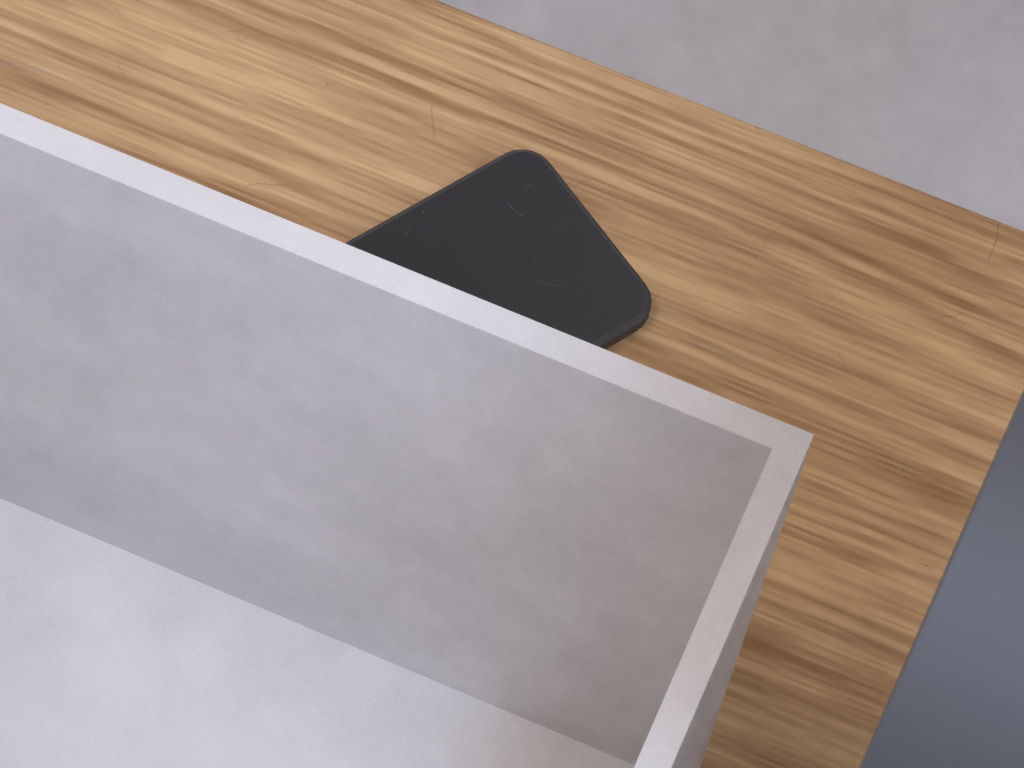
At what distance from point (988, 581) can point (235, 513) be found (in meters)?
0.533

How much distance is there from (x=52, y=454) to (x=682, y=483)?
0.734ft

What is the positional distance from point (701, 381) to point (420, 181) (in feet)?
0.364

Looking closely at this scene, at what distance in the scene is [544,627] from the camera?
101.1cm

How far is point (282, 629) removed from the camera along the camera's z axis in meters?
1.077

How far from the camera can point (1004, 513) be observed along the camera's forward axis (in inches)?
20.42

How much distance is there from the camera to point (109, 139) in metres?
1.153

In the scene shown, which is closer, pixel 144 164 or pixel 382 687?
pixel 144 164

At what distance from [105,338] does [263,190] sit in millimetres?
189

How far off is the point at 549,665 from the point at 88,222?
0.666 feet

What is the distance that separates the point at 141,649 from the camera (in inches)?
42.15

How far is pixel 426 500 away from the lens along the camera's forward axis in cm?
97.3

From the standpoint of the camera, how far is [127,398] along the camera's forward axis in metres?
0.995

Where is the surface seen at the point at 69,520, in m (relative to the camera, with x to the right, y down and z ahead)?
(-0.131, 0.040, 1.082)

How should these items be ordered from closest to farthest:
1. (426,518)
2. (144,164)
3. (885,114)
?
(144,164), (426,518), (885,114)

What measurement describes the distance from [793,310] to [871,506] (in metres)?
0.071

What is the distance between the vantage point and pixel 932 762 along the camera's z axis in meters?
0.523

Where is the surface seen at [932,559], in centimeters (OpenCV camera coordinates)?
(12.8, 5.3, 110.8)

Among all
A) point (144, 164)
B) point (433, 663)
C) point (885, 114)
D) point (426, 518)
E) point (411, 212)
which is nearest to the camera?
point (144, 164)

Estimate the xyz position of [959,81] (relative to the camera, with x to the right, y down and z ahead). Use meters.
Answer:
(0.282, -0.191, 2.299)

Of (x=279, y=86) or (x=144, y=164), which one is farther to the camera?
(x=279, y=86)

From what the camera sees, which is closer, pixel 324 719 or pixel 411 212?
pixel 324 719

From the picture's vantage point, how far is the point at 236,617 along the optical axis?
1.078m
